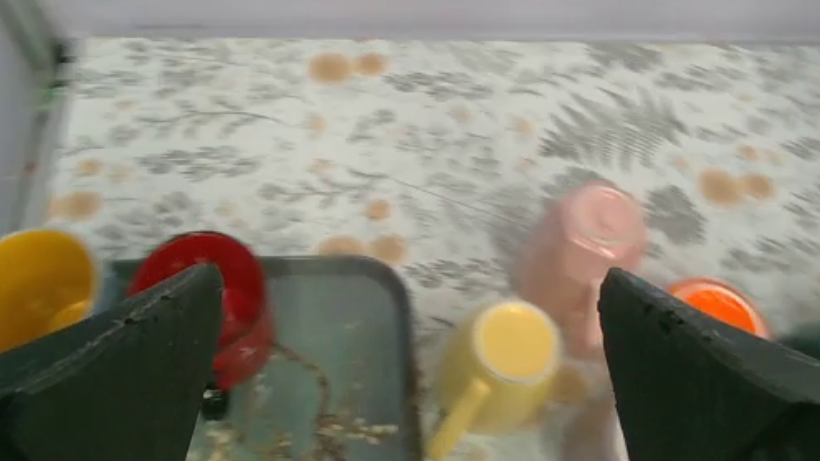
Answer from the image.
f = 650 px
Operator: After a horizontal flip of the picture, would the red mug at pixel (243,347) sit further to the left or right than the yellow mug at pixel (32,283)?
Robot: Left
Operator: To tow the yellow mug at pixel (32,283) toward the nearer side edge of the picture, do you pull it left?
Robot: Yes
